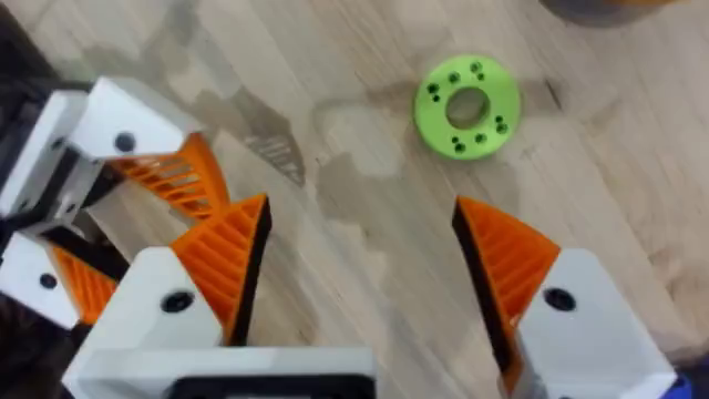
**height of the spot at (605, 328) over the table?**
Its height is 308 mm.

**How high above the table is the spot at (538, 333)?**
Its height is 310 mm.

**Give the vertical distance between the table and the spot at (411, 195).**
Its height is 0 mm.

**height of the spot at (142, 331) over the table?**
It's 317 mm up.

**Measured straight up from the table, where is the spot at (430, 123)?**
Its height is 21 mm.

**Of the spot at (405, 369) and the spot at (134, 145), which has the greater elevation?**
The spot at (134, 145) is higher.

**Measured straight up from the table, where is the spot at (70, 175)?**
It's 161 mm up.

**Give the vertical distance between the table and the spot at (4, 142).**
It's 202 mm up.

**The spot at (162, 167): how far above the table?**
It's 164 mm up.

